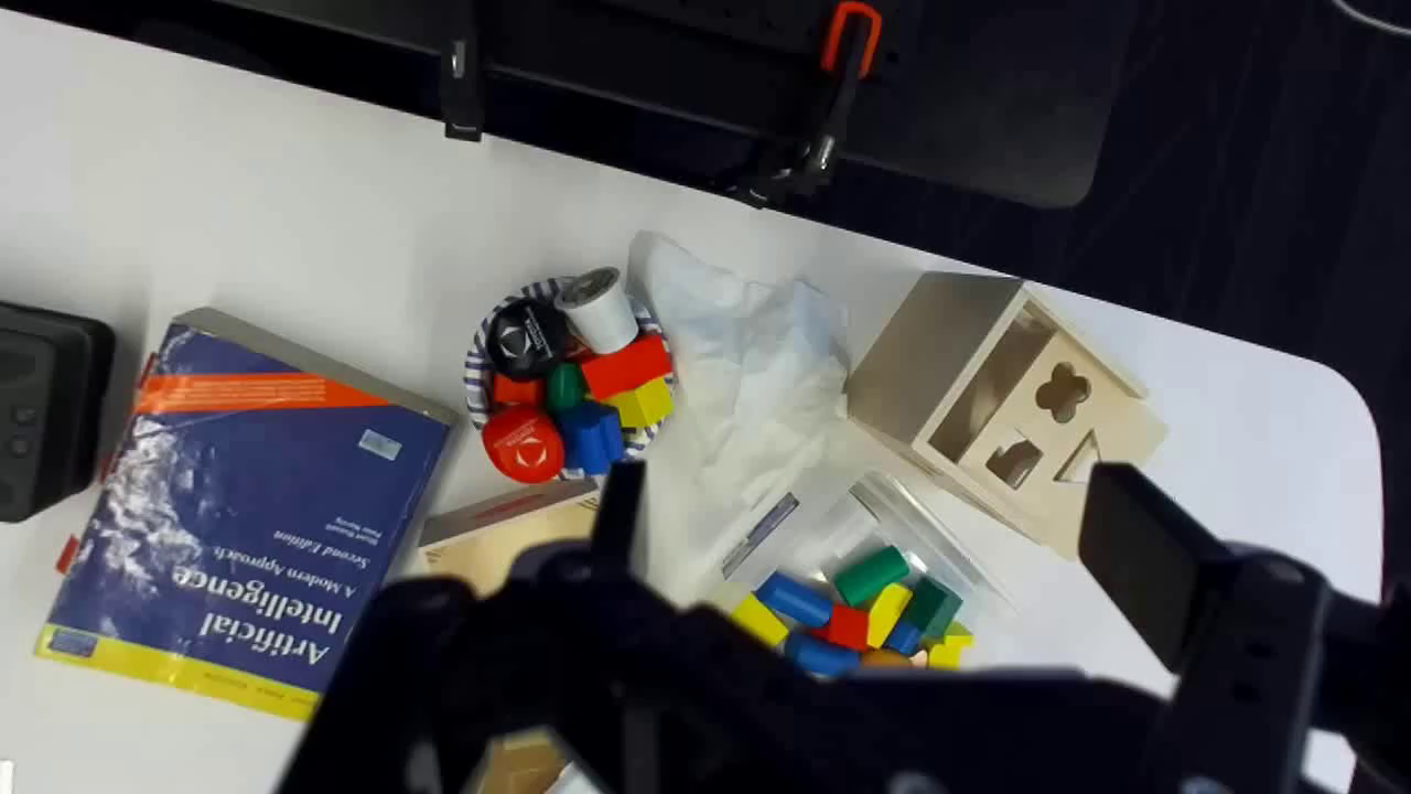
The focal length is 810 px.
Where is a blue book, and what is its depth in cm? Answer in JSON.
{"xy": [277, 455], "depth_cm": 55.1}
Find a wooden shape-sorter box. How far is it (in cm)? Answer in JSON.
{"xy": [987, 389], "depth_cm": 58.6}
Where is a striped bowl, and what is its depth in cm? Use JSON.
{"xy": [541, 290], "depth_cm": 58.5}
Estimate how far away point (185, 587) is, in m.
0.552
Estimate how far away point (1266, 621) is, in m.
0.097
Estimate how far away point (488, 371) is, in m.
0.592
